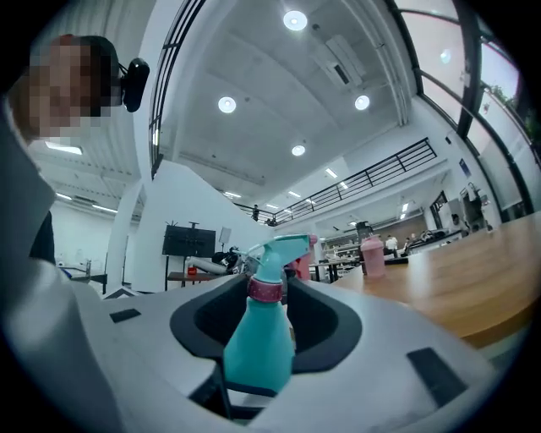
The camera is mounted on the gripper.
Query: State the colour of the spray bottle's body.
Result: The spray bottle's body is teal.
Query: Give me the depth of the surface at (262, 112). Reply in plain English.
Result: Looking through the camera, the surface at (262, 112) is about 3.28m away.
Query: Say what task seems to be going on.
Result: The gripper seems to be grasping or handling a spray bottle.
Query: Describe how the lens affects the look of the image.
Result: The image has strong wide-angle, fisheye-style distortion, with dark, rounded corners.
